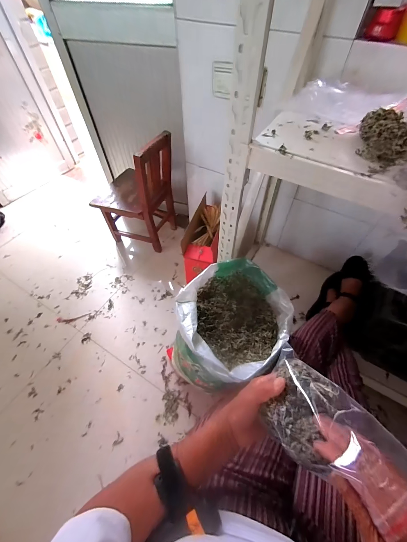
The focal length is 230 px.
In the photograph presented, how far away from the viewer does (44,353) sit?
101.8cm

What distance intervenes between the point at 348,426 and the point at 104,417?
3.005 ft

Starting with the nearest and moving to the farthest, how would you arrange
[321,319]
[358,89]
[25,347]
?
[358,89] < [321,319] < [25,347]

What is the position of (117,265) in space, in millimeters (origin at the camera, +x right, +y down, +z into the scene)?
(-483, -31, 1299)

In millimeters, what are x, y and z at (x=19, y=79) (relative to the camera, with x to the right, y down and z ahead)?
(-1113, -1160, 1404)

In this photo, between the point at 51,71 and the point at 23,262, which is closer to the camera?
the point at 23,262

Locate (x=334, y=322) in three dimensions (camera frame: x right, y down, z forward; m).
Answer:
(0.390, 0.155, 0.692)

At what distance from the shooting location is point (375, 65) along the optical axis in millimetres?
561

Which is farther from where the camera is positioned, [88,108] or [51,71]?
[51,71]

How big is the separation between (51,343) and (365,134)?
1.305 metres

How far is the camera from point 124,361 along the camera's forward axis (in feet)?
3.317

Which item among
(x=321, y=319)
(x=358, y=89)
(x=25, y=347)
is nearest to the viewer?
(x=358, y=89)

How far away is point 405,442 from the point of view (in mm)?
872

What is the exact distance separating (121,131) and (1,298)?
1074mm

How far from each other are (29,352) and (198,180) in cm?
112.4

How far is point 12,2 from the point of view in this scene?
125.6cm

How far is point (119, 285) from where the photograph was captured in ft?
4.055

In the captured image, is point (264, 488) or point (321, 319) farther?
point (321, 319)

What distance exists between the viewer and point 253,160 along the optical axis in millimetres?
468

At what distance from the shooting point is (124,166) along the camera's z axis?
1399 mm

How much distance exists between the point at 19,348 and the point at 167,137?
3.700ft

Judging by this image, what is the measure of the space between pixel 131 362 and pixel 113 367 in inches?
3.13

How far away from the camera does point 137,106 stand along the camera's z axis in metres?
1.213
